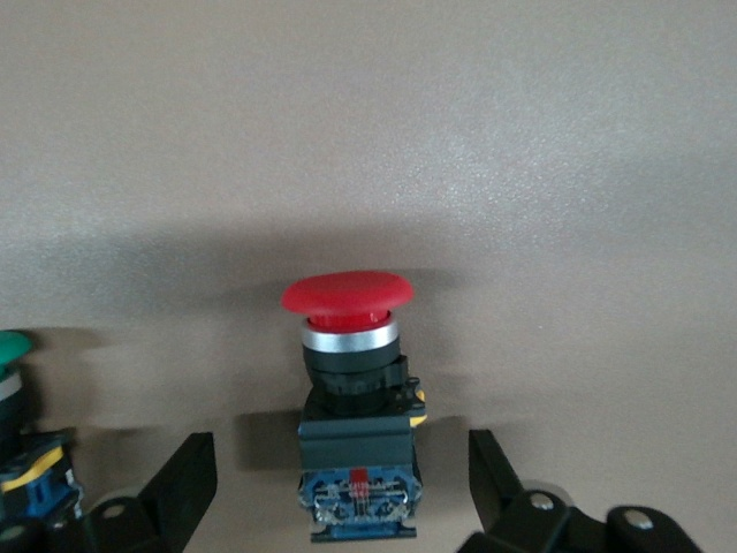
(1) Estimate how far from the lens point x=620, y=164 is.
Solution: 14.8 centimeters
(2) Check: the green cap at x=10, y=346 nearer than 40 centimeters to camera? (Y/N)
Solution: Y
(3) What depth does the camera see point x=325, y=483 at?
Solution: 13.3 centimeters
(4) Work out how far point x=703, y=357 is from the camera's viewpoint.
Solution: 15.6 centimeters
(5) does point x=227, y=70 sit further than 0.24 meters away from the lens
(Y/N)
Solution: N
